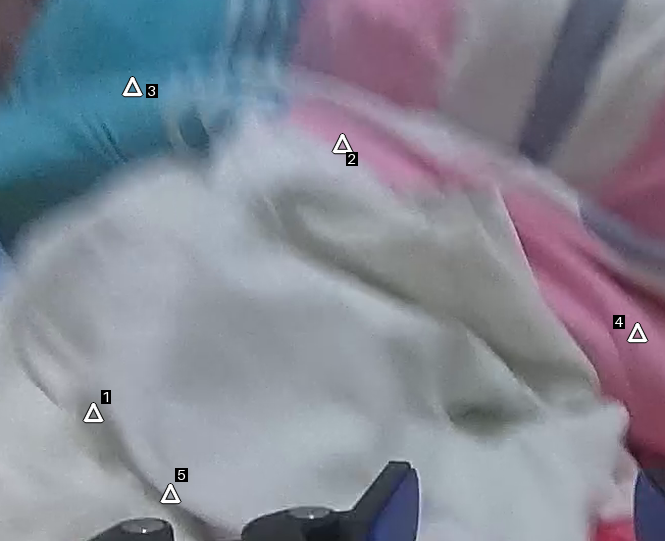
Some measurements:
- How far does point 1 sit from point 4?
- Roughly 0.312 m in a straight line.
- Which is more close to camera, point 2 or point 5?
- It looks like point 5 is nearer.
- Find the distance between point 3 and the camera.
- About 0.504 m from the camera.
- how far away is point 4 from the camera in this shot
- 0.406 m.
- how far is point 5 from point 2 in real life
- ~0.219 m
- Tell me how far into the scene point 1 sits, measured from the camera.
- Maybe 0.408 m.
